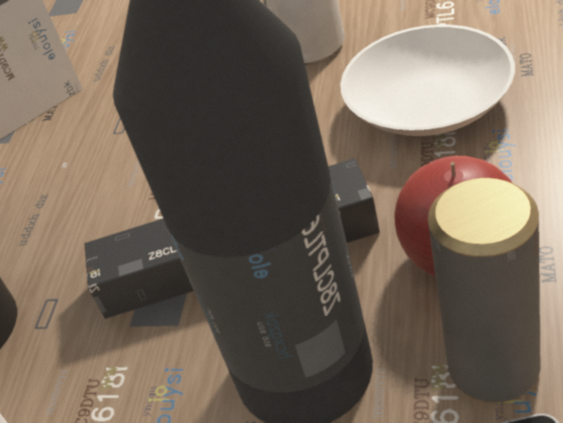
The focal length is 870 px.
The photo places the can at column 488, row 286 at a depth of 430 millimeters.
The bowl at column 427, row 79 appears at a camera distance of 725 millimeters.
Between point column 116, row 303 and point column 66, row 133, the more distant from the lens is point column 66, row 133.
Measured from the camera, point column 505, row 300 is 438 millimeters away.
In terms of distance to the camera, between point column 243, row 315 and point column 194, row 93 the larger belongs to point column 243, row 315.
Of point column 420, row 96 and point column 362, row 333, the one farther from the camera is point column 420, row 96.
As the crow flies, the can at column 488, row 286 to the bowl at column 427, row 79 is 330 millimeters.
